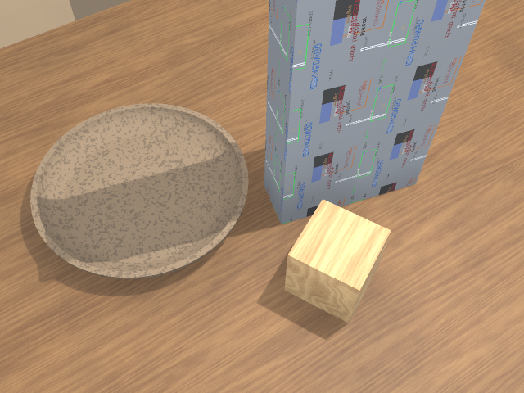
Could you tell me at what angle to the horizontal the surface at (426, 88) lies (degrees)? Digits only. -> 90
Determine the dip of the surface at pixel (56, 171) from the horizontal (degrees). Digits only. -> 40
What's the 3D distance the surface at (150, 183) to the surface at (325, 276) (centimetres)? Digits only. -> 15
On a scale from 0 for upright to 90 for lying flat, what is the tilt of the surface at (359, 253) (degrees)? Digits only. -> 90
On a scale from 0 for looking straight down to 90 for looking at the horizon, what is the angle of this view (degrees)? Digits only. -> 35
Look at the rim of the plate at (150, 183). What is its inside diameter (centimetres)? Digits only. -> 14
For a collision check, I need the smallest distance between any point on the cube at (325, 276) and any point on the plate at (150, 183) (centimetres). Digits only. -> 5
